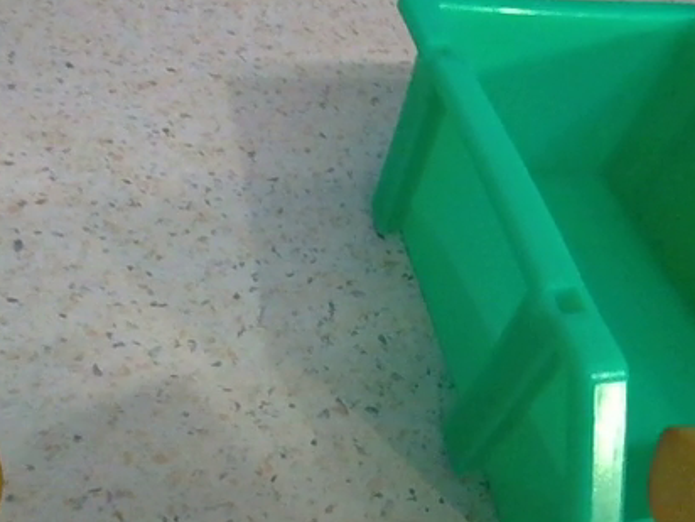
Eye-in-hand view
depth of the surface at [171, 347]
About 204 mm.
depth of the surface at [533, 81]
About 244 mm.
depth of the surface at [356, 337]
About 219 mm.
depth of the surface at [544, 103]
About 256 mm.
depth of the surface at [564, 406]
About 141 mm.
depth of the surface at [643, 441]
About 210 mm.
